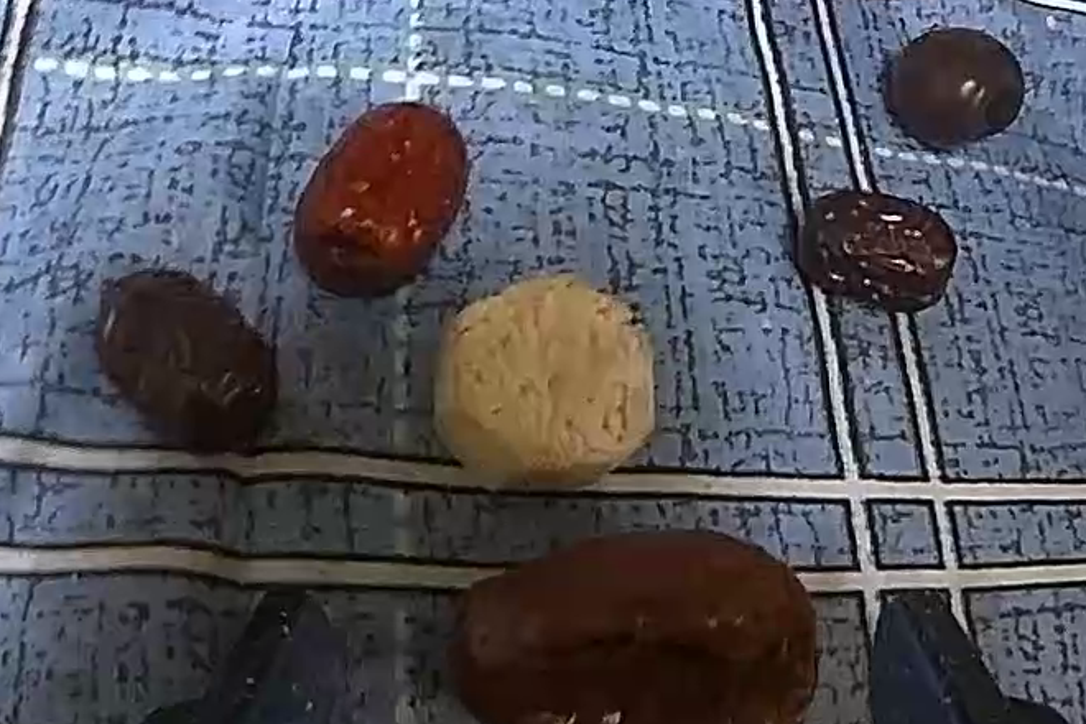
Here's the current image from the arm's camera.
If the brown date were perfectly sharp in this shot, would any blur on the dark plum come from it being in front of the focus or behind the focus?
behind the focus

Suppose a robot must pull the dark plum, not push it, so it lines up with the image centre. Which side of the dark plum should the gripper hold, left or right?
left

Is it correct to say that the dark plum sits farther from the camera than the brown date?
yes

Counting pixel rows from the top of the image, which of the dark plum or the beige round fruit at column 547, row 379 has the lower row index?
the dark plum

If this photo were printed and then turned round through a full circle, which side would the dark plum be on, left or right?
right

